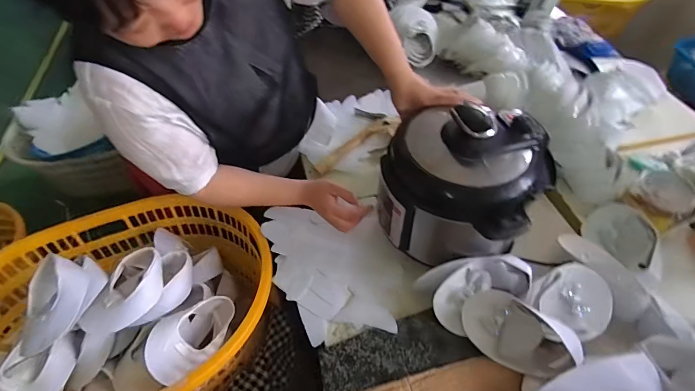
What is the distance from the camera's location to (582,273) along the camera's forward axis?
0.62 meters

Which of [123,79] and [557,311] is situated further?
[557,311]

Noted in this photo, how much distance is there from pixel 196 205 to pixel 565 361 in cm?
77.4

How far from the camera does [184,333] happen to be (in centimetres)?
69.9

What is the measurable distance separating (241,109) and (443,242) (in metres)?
0.43

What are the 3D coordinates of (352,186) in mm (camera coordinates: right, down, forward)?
(12, -21, 869)

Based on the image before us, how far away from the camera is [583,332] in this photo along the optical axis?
0.60 meters

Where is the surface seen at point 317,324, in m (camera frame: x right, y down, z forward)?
(-0.052, 0.225, 0.650)

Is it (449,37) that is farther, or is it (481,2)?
(481,2)

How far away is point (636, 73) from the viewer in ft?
3.29

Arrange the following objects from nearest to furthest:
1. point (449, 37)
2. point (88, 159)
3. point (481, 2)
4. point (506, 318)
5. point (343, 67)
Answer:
point (506, 318) < point (449, 37) < point (343, 67) < point (481, 2) < point (88, 159)

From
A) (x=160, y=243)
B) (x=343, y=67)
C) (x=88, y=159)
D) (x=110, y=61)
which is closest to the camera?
(x=110, y=61)

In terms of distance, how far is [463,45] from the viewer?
100.2 cm

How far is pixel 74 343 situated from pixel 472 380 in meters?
0.68

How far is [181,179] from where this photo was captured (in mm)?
657

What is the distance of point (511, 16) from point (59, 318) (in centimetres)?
151.7

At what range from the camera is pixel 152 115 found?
54.8 cm

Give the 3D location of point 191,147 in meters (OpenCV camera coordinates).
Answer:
(-0.266, -0.082, 0.637)

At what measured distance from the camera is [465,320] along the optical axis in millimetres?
605

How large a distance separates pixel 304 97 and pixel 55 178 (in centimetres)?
140.0

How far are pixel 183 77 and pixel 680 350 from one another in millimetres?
822

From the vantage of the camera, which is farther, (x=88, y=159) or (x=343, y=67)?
(x=88, y=159)

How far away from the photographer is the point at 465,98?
0.67 meters
